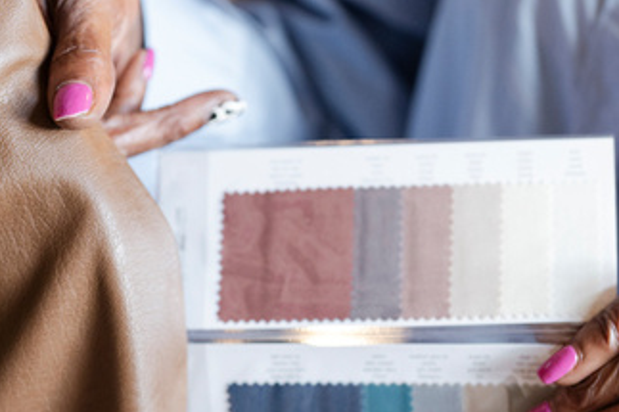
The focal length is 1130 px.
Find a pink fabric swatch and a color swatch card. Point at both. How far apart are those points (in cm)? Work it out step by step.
Pink fabric swatch: at (288, 255), depth ≈ 39.0 cm
Color swatch card: at (393, 234), depth ≈ 38.5 cm
Gap in the image plane ≈ 3.6 cm
Depth gap = 39.0 - 38.5 = 0.5 cm
Straight-line distance = √(gap in the image plane² + depth gap²) = √(3.6² + 0.5²) = 3.6 cm
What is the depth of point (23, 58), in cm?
34.5
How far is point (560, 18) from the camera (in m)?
0.465
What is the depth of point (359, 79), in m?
0.562
